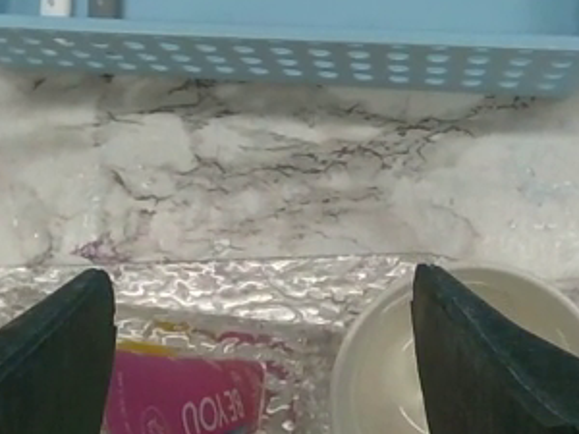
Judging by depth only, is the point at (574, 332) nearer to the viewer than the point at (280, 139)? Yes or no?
Yes
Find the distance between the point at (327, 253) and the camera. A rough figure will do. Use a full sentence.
The estimated depth of the point at (327, 253) from the camera is 33 cm.
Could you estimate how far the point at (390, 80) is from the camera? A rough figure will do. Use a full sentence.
The camera depth at the point at (390, 80) is 31 cm.
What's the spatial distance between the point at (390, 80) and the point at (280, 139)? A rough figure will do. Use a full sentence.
A string stretched from the point at (390, 80) to the point at (280, 139) would measure 6 cm.
